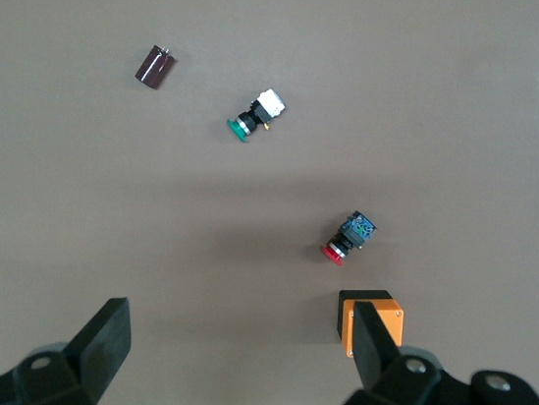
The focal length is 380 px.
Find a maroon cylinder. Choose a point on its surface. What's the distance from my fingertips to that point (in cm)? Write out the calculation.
Where the fingertips would meet: at (244, 309), depth ≈ 16.4 cm
Maroon cylinder: at (159, 61), depth ≈ 50.4 cm
Ahead = object depth − fingertip depth = 50.4 − 16.4 = 34.0 cm
Right of the fingertips ≈ -13.5 cm
Down from the fingertips ≈ -20.5 cm
Distance = √(ahead² + right² + down²) = √(34.0² + (-13.5)² + (-20.5)²) = 41.9 cm
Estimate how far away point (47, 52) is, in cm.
51.8
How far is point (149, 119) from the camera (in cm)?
53.6
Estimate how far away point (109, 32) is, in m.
0.518
